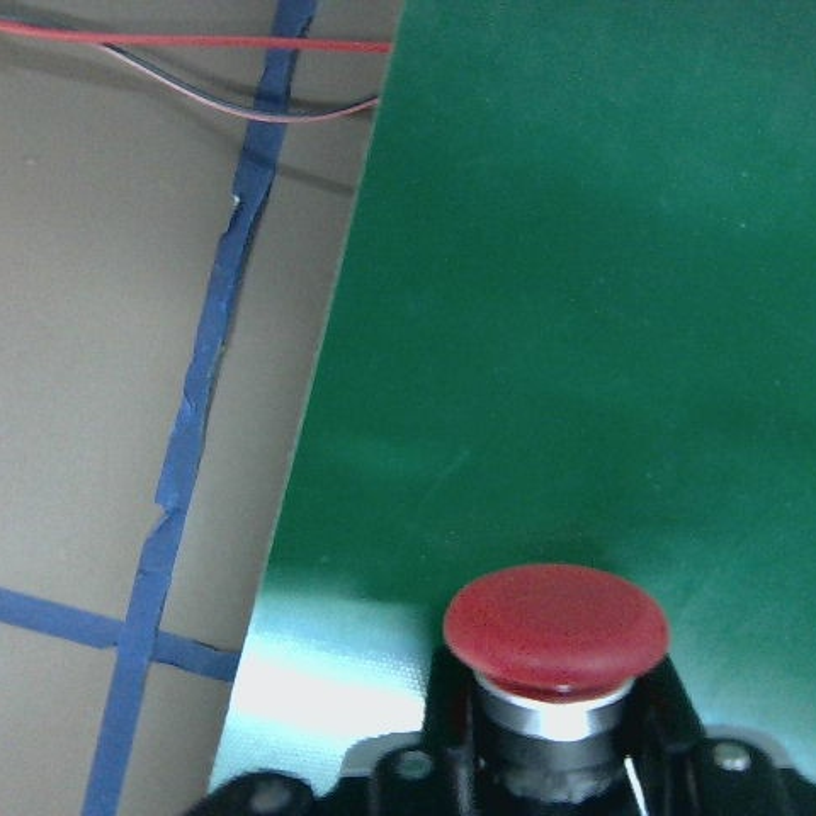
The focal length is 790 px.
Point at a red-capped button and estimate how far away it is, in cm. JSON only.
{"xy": [551, 629], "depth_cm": 13.7}
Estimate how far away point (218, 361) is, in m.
0.222
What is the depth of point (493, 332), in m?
0.155
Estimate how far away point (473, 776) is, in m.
0.127
